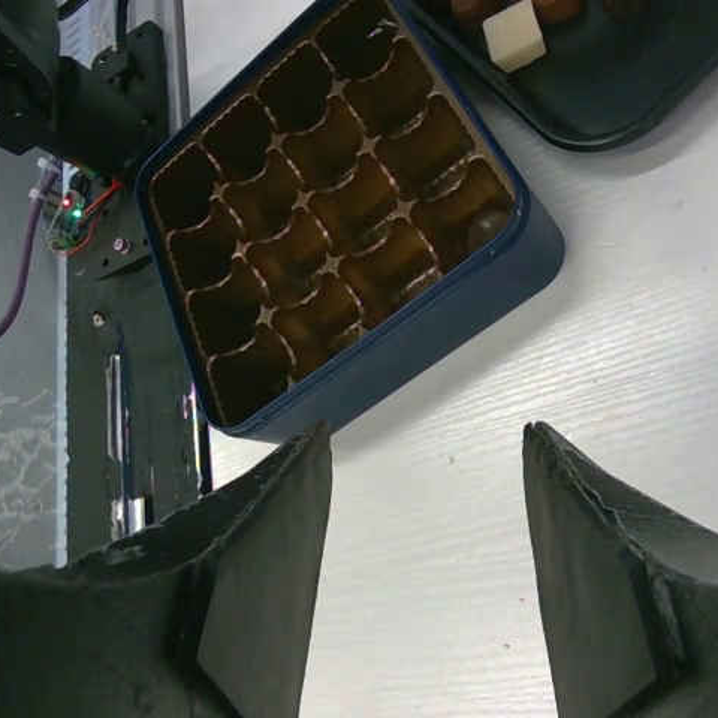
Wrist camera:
The Euclidean distance from the gripper fingertips to the black tray at 596,93 is 235 mm.
The lateral move that lines the hand up with the brown gridded insert at 331,195 is 49 mm left.
The along-axis distance from the fingertips to the brown gridded insert at 331,195 works out to 186 mm.
